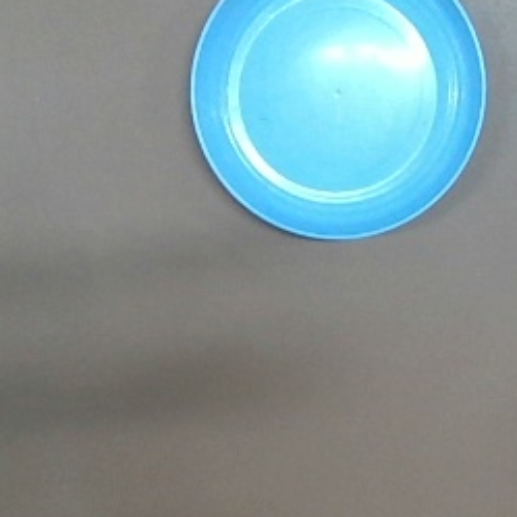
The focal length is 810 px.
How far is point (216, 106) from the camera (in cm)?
54.7
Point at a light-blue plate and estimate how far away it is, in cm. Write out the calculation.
Location: (339, 65)
Endpoints: (192, 89), (484, 89)
Apparent size = 484 - 192 = 292 px
Actual size ≈ 19.5 cm
Distance from the camera = focal length · actual size / apparent size = 810 · 19.5 / 292 = 54.1 cm
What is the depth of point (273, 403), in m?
0.60
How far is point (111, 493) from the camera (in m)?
0.61
